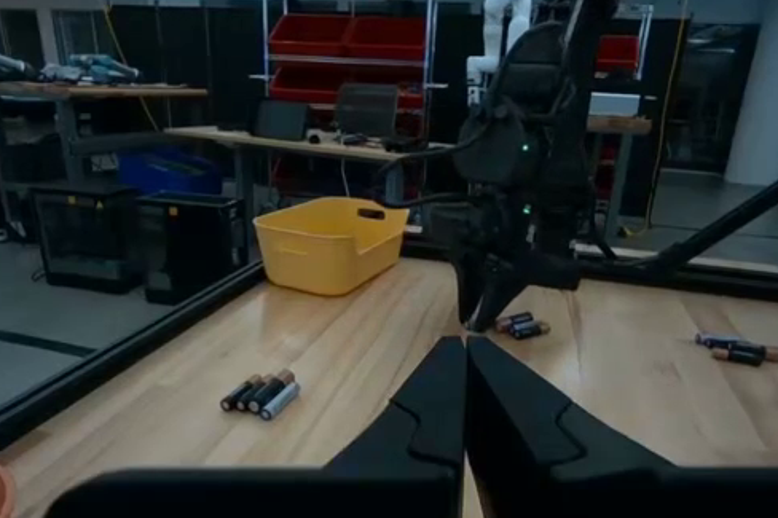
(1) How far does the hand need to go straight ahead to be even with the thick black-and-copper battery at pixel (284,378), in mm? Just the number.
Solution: 269
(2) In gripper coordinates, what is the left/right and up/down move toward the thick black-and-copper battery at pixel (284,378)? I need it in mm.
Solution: left: 116, then down: 171
